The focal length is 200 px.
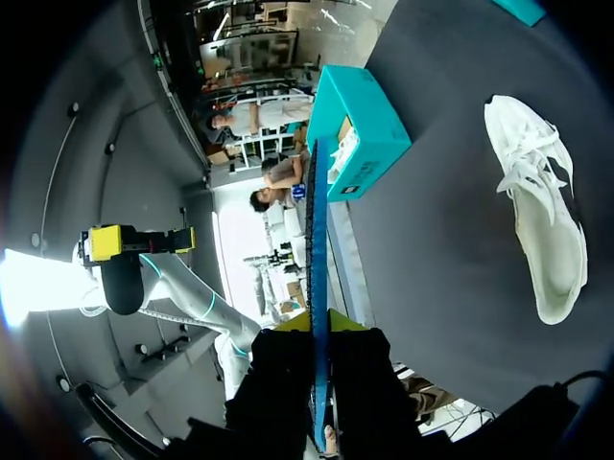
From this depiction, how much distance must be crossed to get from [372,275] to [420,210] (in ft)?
1.268

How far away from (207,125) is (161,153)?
1.949 metres

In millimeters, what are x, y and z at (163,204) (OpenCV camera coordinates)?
(-3301, -652, 3218)

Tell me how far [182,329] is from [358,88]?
4429mm

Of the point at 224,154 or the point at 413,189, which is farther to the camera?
the point at 224,154

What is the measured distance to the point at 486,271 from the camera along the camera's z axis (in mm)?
268

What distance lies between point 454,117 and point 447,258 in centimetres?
28.6

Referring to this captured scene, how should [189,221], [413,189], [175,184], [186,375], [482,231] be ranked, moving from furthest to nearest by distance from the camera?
[189,221], [175,184], [186,375], [413,189], [482,231]

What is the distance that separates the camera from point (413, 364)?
53.0 cm

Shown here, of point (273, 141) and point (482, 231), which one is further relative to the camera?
point (273, 141)

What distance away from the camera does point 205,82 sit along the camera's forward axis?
2074 mm

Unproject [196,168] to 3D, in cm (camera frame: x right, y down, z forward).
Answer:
(-300.4, -161.9, 394.9)

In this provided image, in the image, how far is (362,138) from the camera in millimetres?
364

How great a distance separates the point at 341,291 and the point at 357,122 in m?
1.071

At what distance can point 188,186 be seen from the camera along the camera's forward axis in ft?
14.443

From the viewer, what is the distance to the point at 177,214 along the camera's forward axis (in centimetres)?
386.8

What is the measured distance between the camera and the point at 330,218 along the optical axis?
1291 mm

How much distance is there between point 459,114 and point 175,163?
485.3cm

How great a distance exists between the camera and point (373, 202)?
639 millimetres

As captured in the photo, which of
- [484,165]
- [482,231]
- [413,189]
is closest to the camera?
[484,165]

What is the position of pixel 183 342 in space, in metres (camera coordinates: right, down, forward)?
(-2.520, 1.949, 2.653)

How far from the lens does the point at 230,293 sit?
14.096ft
